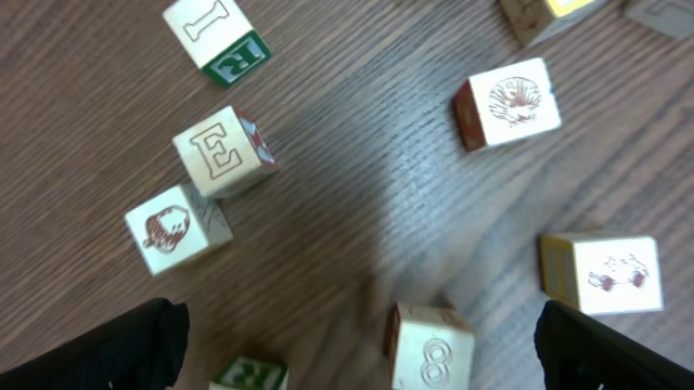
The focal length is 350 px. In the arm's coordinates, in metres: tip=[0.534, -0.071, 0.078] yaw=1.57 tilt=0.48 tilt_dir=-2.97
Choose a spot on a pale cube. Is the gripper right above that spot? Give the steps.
Pale cube: pixel (177, 222)
Going straight down, the gripper lands at: (360, 266)
Gap right in the picture: about -0.077 m
Gap up in the picture: about 0.022 m
Picture right, in the arm's axes = (cos(yaw), sin(yaw)) = (cos(1.57), sin(1.57)) = (0.001, 1.000)
Picture up, in the arm's axes = (-sin(yaw), cos(yaw)) = (-1.000, 0.001)
Move = gap right * picture right + gap up * picture up = -0.077 * (0.001, 1.000) + 0.022 * (-1.000, 0.001) = (-0.022, -0.077) m
New position = tip + move = (0.534, -0.071) + (-0.022, -0.077) = (0.512, -0.148) m
Distance to move = sqrt((-0.022)^2 + (-0.077)^2) = 0.080 m
Lined up (within 0.02 m)? 0.080 >= 0.02, so no
